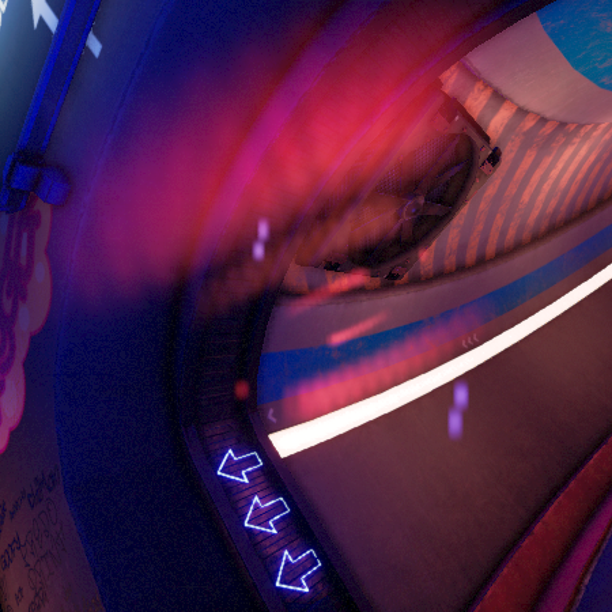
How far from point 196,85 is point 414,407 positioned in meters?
14.3

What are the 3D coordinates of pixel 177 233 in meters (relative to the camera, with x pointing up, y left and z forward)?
(1.63, 2.85, 10.16)

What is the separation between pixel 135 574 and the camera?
8311 mm

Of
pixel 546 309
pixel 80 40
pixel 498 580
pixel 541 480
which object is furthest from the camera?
pixel 546 309

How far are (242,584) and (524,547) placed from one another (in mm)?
10457

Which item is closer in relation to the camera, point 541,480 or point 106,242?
point 106,242

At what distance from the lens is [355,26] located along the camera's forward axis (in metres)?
7.79

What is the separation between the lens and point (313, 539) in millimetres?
10759

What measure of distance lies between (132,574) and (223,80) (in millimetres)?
9321

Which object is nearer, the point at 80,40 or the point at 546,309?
the point at 80,40

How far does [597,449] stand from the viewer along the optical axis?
63.1 feet

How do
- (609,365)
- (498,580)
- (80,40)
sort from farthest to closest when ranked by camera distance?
(609,365)
(498,580)
(80,40)

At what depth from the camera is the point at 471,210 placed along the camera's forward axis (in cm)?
1815

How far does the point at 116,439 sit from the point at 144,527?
1927 millimetres

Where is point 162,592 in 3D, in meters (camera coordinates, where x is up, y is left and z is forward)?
(-5.35, 2.64, 8.31)

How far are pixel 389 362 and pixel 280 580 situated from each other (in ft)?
33.6

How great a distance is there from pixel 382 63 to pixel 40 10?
20.8 feet

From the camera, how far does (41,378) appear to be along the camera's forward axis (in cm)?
954

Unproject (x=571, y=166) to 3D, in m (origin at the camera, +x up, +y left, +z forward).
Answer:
(7.01, -13.43, 20.89)

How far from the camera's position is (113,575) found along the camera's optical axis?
8.11 meters

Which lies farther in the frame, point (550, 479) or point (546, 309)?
point (546, 309)

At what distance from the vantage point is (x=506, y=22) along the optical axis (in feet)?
27.2

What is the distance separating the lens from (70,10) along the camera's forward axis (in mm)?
7341
